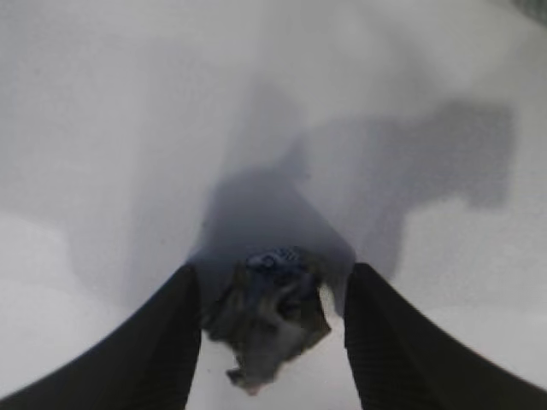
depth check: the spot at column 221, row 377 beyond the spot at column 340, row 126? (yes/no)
yes
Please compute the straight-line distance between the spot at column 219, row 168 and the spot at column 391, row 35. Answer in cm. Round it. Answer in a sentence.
I'd say 5 centimeters.
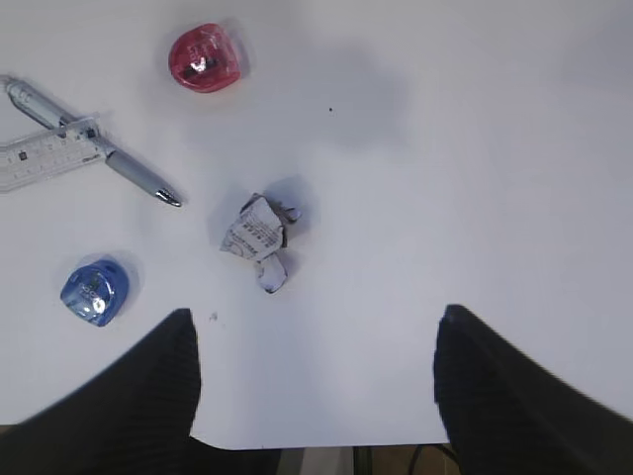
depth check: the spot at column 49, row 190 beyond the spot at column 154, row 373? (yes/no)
yes
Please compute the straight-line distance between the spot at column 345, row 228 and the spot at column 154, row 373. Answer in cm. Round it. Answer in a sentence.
I'd say 24 centimeters.
